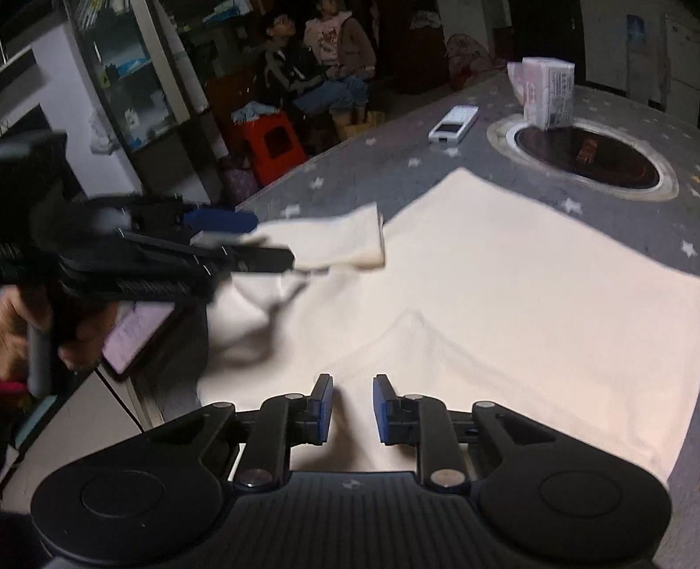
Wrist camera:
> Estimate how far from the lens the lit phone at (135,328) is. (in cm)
26.3 centimeters
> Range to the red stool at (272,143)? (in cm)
182.4 centimeters
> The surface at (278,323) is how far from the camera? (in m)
0.223 meters
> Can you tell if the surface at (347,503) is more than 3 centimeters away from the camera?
yes
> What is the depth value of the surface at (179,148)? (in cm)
159.1 centimeters
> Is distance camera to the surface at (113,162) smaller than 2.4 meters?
yes
